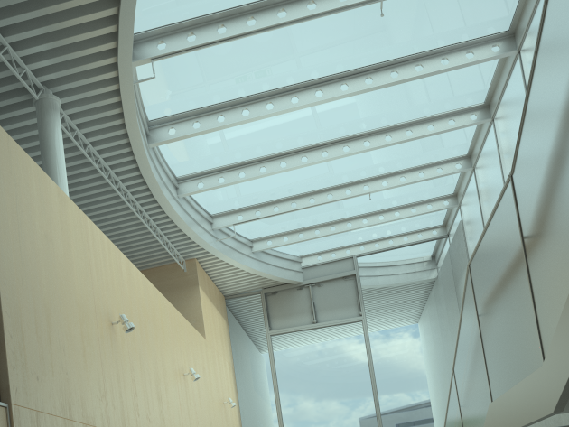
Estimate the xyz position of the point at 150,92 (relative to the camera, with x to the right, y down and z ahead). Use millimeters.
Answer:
(-1486, -1273, 9192)

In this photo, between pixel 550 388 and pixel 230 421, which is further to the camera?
pixel 230 421

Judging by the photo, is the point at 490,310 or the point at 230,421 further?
the point at 230,421

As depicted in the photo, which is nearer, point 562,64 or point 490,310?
point 562,64

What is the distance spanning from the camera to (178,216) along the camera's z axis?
11.3 meters

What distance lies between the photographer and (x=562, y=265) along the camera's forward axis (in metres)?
3.37

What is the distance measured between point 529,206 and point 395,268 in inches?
484

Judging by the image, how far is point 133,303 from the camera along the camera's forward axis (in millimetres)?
8533

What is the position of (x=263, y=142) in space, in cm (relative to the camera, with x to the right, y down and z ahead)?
(-29, -90, 1098)

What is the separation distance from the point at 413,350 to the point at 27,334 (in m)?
11.1

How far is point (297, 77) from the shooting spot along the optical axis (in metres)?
9.61

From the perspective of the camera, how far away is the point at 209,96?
955cm

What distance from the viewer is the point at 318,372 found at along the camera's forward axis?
1539 cm

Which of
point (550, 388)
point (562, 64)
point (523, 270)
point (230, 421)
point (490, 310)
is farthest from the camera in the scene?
point (230, 421)

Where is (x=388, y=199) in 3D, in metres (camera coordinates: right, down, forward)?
(1.84, -0.20, 14.15)

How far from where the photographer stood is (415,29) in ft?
30.4

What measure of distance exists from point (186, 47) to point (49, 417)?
4.13 metres

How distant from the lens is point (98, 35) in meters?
7.21

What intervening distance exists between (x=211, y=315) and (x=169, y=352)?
4107mm

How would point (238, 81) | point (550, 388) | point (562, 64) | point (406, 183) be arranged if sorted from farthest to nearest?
point (406, 183) → point (238, 81) → point (550, 388) → point (562, 64)

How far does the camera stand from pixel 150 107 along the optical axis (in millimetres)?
9495

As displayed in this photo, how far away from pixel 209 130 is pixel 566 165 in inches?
272

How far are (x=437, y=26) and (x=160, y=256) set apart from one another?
582 centimetres
